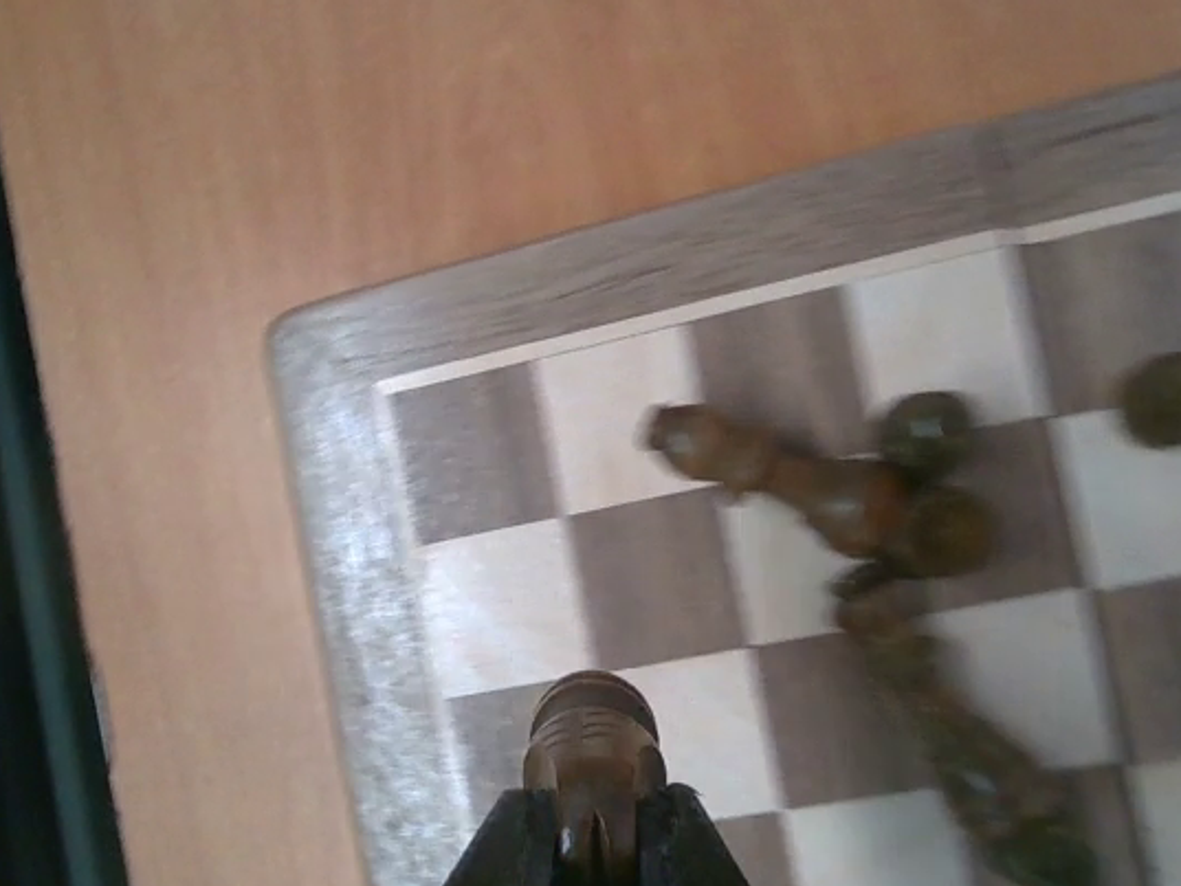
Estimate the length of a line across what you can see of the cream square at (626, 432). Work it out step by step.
Real size ~ 3.0 cm
Endpoints: (608, 343), (640, 498)
Apparent size = sqrt((640 - 608)**2 + (498 - 343)**2) = 158 px
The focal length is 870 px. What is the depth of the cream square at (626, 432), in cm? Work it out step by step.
Depth = focal length * real size / apparent size = 870 * 3.0 / 158 = 16.5 cm
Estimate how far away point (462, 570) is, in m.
0.169
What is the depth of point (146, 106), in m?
0.208
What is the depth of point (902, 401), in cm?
13.8
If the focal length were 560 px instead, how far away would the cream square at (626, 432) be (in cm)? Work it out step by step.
Depth = focal length * real size / apparent size = 560 * 3.0 / 158 = 10.6 cm
